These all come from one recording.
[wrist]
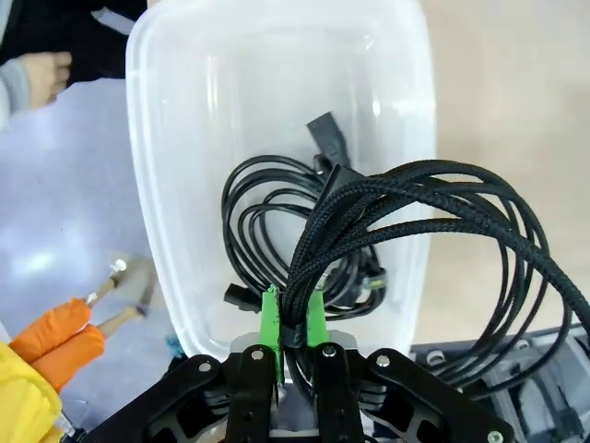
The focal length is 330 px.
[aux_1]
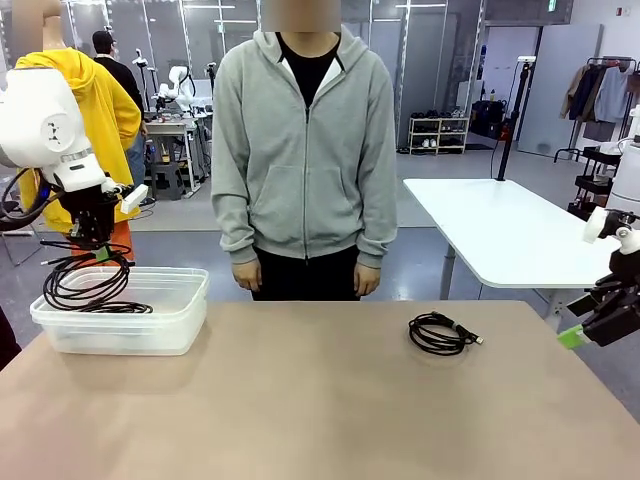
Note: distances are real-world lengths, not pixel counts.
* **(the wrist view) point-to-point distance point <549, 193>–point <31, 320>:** 289.7 centimetres
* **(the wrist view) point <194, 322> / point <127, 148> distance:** 125.0 centimetres
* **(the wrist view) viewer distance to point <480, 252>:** 34.2 centimetres
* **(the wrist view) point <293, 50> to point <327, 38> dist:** 3.4 centimetres
